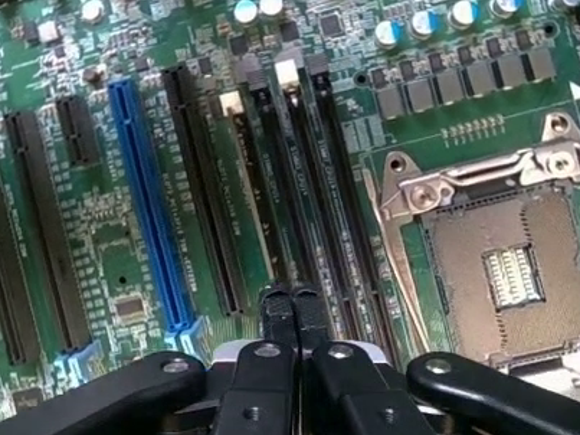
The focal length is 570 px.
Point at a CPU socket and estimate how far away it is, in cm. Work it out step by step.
Location: (515, 270)
Edge pixels: (492, 201), (535, 361)
Size in the image = √((535 − 492)² + (361 − 201)²) = 166 px
Physical size ≈ 5.6 cm
Distance from the camera = focal length × physical size / size in the image = 570 × 5.6 / 166 = 19.2 cm
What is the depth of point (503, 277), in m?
0.195
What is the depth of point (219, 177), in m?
0.205
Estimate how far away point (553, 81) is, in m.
0.194
